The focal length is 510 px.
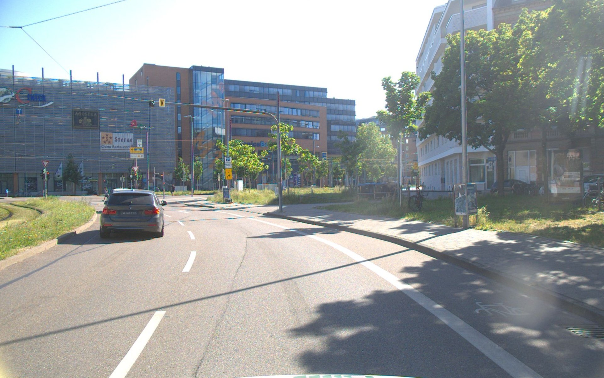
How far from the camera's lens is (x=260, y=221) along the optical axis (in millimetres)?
22358

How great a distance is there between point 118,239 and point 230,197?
2958 centimetres

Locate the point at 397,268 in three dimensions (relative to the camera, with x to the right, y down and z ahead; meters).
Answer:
(1.69, 1.47, 9.44)

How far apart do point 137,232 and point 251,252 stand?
472 centimetres

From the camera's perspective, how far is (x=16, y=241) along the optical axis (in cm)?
1208

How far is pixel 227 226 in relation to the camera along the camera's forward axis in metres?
19.7

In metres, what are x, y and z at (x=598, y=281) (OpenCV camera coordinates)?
(4.16, 1.30, 7.25)

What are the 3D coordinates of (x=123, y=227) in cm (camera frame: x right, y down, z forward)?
(-504, 108, 1397)

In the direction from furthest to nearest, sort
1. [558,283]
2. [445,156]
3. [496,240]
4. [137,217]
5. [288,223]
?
[445,156]
[288,223]
[137,217]
[496,240]
[558,283]

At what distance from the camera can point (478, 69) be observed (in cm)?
3033

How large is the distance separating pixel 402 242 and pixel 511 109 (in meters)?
14.4

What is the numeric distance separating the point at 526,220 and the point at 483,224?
7.03ft

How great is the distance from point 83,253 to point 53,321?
6450 mm

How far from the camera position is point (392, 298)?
7.00 meters

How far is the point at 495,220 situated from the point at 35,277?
510 inches

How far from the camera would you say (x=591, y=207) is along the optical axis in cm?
1859

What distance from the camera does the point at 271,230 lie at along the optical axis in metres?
17.9

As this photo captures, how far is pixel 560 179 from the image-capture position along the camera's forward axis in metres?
22.6

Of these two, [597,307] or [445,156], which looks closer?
[597,307]

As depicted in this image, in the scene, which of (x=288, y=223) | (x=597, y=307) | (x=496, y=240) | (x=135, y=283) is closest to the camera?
(x=597, y=307)

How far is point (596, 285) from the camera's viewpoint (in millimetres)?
7061

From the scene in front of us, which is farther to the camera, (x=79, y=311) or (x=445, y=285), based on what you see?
(x=445, y=285)

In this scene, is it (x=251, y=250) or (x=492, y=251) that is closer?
(x=492, y=251)
